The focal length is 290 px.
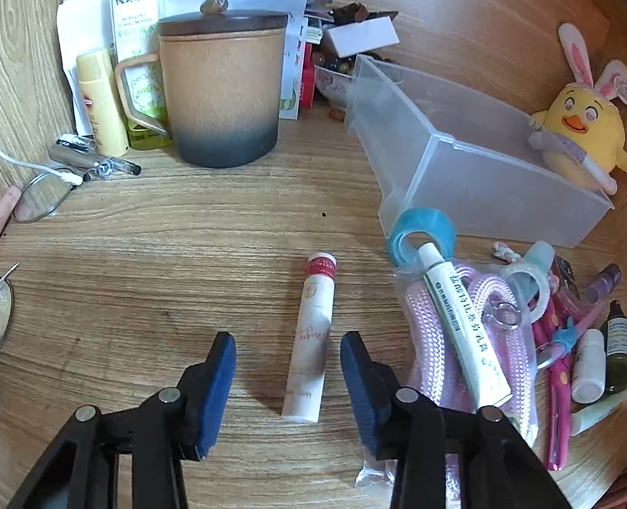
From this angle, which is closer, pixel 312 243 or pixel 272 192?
pixel 312 243

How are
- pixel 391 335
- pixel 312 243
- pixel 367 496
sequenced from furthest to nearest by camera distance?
pixel 312 243
pixel 391 335
pixel 367 496

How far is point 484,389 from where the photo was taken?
0.314 feet

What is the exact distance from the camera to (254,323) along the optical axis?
0.136 m

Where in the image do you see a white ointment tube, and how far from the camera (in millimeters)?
(461, 320), 111 millimeters

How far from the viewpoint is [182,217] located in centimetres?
17.2

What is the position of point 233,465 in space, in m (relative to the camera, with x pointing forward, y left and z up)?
(0.093, 0.031, -0.085)

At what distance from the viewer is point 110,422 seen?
0.058 m

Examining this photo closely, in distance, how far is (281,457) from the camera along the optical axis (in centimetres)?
9.9

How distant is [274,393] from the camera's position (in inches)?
4.59

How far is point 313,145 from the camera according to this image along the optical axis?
0.809 feet

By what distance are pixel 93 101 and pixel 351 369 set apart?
25.2 centimetres

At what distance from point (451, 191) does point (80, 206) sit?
10.04 inches

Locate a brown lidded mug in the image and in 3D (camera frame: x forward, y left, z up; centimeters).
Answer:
[220, 87], at (15.3, 5.5, 10.4)

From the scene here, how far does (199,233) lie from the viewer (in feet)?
0.544

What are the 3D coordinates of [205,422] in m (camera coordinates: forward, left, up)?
(0.065, 0.028, -0.045)

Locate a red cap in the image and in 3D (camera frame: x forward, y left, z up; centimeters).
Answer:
[320, 266], at (14.7, -0.3, -0.6)

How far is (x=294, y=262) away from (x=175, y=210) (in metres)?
0.087

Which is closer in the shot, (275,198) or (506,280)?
(506,280)

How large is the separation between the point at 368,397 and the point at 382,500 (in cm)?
6.7
